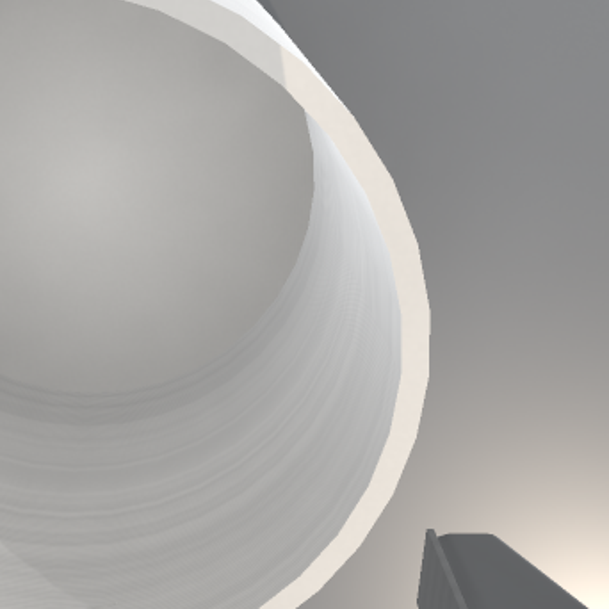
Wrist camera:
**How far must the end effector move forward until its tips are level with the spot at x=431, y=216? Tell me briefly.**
104 mm from the fingertips.

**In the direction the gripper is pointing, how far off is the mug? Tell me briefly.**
Around 102 mm to go.

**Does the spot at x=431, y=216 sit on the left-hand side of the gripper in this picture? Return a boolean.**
False

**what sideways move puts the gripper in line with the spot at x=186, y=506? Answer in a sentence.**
It comes to 17 mm to the right.

